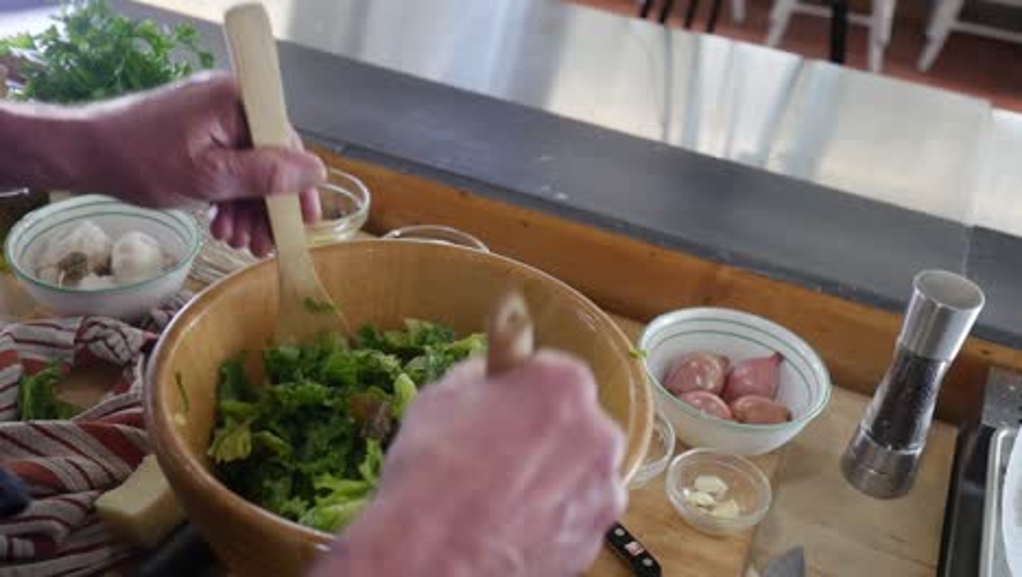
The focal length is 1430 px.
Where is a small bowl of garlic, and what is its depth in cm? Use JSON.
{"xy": [717, 490], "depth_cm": 98.2}
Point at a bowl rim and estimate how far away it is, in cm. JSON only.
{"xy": [256, 514], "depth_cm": 77.2}
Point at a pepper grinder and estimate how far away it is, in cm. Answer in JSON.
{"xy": [911, 385], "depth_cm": 98.8}
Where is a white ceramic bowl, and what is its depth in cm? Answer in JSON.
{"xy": [737, 348], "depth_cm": 107.3}
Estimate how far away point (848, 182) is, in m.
1.274
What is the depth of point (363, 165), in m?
1.211
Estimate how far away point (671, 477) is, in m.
0.981
